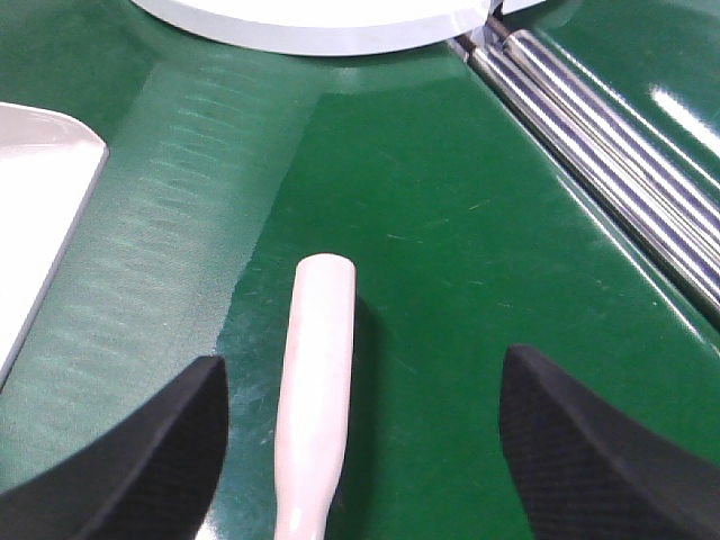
Q1. Work out how far the spot at pixel <678, 252> is from the camera's viewpoint. (Unit: cm)
A1. 43.7 cm

Q2. The spot at pixel <714, 306> closer than 30 cm to the lens? Return a boolean.
A2. false

Q3. Range to the spot at pixel <431, 381>, in cm?
A3. 37.0 cm

